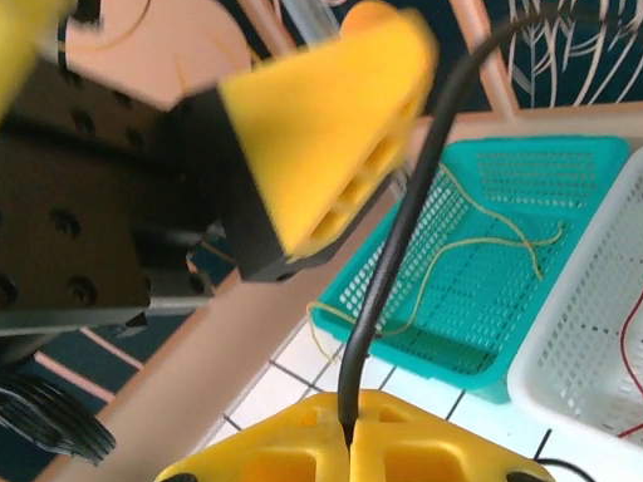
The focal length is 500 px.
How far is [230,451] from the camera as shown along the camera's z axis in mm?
70

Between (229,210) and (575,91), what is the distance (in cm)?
60.5

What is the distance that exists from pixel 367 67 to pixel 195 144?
2.24 inches

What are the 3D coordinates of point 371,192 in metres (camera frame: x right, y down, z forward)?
(0.013, -0.013, 0.134)

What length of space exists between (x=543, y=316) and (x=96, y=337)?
55.0cm

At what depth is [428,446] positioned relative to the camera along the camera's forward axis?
7.0cm

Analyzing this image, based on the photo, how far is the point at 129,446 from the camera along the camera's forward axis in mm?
708

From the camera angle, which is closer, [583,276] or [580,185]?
[583,276]

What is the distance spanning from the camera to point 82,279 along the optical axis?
98 millimetres

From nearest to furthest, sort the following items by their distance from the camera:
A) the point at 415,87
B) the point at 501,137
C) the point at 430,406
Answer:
the point at 415,87 → the point at 430,406 → the point at 501,137

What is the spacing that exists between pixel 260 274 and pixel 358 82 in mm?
56

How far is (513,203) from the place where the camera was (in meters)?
0.698

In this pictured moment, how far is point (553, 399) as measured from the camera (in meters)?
0.420

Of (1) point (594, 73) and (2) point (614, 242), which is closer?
(2) point (614, 242)

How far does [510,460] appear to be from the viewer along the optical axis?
0.214 feet

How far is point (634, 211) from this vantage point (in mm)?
499

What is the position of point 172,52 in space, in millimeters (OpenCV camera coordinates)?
(-203, -258, 679)
